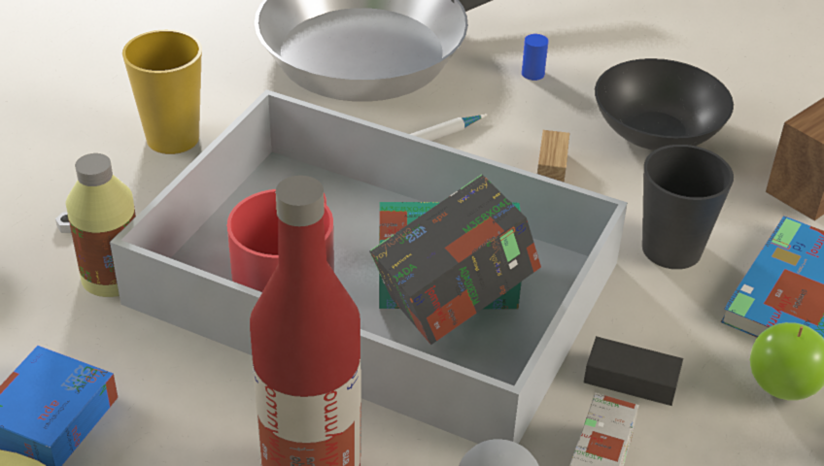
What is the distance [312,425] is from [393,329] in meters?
0.247

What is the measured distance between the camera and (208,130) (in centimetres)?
133.9

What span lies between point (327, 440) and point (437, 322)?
17.8cm

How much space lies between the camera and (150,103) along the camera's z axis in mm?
1257

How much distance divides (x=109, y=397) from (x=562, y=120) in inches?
23.02

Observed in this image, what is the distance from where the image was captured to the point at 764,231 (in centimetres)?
123.8

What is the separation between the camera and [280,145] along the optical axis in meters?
1.297

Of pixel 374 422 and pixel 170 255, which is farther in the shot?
pixel 170 255

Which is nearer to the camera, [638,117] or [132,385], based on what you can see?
[132,385]

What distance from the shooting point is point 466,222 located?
3.383 ft

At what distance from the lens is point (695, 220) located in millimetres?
1143

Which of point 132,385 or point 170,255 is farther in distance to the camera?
point 170,255

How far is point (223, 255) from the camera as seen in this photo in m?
1.187

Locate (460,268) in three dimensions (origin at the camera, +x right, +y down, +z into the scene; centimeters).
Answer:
(3.8, 2.8, 101.3)

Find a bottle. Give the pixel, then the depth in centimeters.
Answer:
(97,221), 108.7 centimeters

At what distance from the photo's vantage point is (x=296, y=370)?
847mm

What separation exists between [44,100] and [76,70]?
0.208 ft

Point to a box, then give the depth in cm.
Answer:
[457,258], 101.1 cm

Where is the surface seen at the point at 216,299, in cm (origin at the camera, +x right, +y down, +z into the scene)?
(-16.6, 5.6, 107.1)
